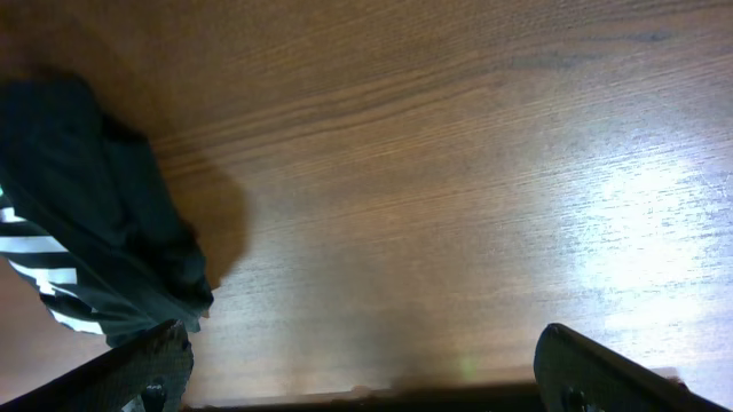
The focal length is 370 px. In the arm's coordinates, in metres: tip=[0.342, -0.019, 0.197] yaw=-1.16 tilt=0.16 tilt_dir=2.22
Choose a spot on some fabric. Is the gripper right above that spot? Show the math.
Fabric: pixel (97, 242)
Going straight down, the gripper lands at: (408, 128)
Gap right in the picture ≈ -0.255 m
Gap up in the picture ≈ -0.094 m
Picture right, in the arm's axes = (cos(yaw), sin(yaw)) = (cos(-1.16), sin(-1.16)) = (0.399, -0.917)
Picture up, in the arm's axes = (-sin(yaw), cos(yaw)) = (0.917, 0.399)
Move = gap right * picture right + gap up * picture up = -0.255 * (0.399, -0.917) + (-0.094) * (0.917, 0.399) = (-0.188, 0.196) m
Target = tip + move = (0.342, -0.019) + (-0.188, 0.196) = (0.154, 0.177) m
Length of the move = sqrt((-0.188)^2 + 0.196^2) = 0.272 m
Lined up (within 0.02 m)? 0.272 >= 0.02, so no
